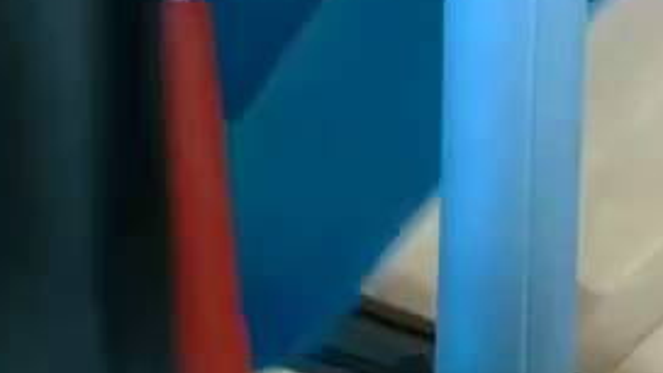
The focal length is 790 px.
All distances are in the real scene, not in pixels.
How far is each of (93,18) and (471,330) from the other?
0.170 ft

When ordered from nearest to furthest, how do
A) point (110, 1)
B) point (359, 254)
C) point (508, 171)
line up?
1. point (508, 171)
2. point (110, 1)
3. point (359, 254)

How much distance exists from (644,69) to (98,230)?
0.546 ft

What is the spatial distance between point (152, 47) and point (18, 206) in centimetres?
2.3

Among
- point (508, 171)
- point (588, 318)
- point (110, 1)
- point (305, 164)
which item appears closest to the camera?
point (508, 171)

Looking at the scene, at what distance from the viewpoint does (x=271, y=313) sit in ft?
0.49

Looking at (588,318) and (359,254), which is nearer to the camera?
(359,254)

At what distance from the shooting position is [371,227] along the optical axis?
14.0 cm

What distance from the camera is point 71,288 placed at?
0.289 feet

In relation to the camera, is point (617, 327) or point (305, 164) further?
point (617, 327)

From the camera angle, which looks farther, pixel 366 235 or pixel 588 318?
pixel 588 318

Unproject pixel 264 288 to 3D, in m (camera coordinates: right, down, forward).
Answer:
(-0.013, 0.020, 0.153)

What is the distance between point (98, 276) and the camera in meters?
0.09

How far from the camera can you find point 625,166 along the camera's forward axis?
228 mm

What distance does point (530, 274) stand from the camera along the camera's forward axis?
66 millimetres

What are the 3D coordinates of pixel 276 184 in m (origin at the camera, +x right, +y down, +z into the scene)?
(-0.011, 0.000, 0.166)

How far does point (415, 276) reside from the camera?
236 mm

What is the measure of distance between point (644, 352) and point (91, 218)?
9.83 inches

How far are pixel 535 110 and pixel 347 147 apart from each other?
9.0cm

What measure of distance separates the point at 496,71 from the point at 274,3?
0.12 meters

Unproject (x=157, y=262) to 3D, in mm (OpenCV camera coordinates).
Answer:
(-20, 9, 93)

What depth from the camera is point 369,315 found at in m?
0.24

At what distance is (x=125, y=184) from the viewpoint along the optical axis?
90 mm
